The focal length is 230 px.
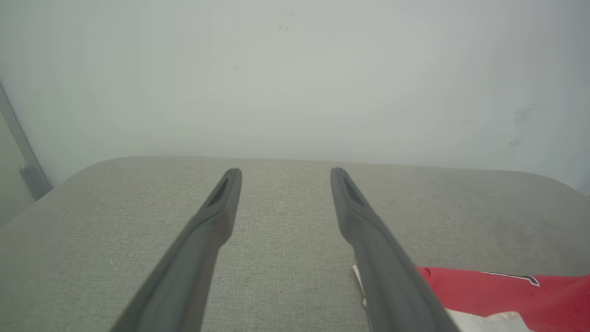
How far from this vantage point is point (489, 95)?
1.974ft

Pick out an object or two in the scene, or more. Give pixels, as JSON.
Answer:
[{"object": "garment", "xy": [498, 290]}]

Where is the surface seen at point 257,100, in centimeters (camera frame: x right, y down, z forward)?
(-9.2, -15.0, 58.6)

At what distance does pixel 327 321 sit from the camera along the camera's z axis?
211mm

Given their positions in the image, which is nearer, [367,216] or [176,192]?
[367,216]

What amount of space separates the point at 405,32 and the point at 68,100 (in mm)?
872

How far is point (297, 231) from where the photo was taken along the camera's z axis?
0.302 meters

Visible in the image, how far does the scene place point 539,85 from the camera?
59.1cm

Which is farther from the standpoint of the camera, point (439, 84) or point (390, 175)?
point (439, 84)

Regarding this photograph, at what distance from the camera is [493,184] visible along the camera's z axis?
45.6 centimetres

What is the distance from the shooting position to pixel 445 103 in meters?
0.610

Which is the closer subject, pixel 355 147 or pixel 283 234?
pixel 283 234

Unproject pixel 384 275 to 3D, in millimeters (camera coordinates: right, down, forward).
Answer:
(25, 32, 60)

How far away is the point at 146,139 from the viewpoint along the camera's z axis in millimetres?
628

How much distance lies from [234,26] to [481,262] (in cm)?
61.5

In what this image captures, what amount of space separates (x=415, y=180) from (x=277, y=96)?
0.375 meters

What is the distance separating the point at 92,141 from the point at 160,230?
542mm

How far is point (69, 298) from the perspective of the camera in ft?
0.679
